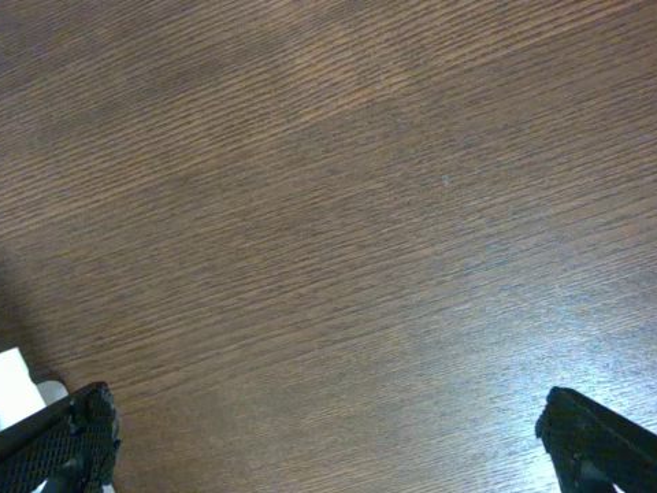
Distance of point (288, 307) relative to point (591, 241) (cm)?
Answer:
Best guess: 14.7 centimeters.
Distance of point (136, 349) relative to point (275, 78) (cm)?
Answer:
Best guess: 15.0 centimeters.
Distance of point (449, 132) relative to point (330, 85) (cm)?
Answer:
Best guess: 5.8 centimeters.
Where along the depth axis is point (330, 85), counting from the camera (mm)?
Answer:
Its depth is about 202 millimeters.
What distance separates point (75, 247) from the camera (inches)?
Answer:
Roughly 8.5 inches from the viewpoint.
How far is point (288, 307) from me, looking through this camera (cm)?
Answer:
Approximately 21.7 centimeters.
